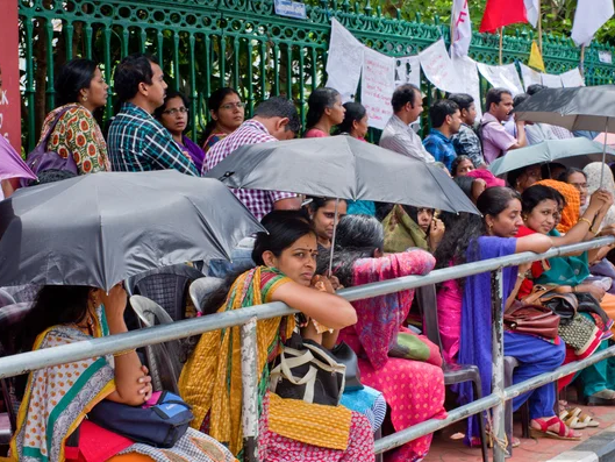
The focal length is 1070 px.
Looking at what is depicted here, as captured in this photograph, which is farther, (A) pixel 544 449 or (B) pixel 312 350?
(A) pixel 544 449

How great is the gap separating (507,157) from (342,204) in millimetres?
2842

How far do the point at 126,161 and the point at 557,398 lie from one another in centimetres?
275

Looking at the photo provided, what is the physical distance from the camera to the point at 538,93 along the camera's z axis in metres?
7.17

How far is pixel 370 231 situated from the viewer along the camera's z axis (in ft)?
16.2

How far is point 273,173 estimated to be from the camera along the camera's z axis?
4.12 metres

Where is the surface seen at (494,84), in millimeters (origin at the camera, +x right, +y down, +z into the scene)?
(1805, -1413, 10248)

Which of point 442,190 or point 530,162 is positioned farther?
point 530,162

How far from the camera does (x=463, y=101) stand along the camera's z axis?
29.5 ft

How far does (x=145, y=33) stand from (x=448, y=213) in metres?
2.40

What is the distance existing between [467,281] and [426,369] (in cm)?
68

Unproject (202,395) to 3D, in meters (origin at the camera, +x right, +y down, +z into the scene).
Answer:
(-0.38, 0.60, 3.88)

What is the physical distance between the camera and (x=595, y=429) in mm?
6066

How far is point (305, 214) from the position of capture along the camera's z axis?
176 inches

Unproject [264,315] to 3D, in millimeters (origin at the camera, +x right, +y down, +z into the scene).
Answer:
(-146, 289, 3630)

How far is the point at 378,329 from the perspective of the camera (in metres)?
4.73

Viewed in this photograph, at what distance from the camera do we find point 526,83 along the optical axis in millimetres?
10758

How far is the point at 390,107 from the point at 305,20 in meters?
1.17

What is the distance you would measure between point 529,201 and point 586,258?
0.56 meters

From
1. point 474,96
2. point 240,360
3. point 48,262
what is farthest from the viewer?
point 474,96

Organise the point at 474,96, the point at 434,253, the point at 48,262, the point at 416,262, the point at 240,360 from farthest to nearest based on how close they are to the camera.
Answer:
the point at 474,96
the point at 434,253
the point at 416,262
the point at 240,360
the point at 48,262

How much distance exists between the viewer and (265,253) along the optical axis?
4198mm

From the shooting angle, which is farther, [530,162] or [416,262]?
[530,162]
